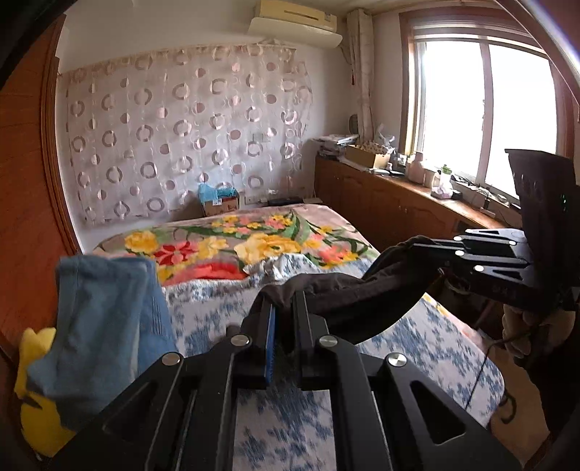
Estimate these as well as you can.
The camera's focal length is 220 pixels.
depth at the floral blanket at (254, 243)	106.1 cm
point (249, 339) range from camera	7.7 cm
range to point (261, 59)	144.3 cm
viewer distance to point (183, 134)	154.1 cm
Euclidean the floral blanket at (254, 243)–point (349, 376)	101.8 cm
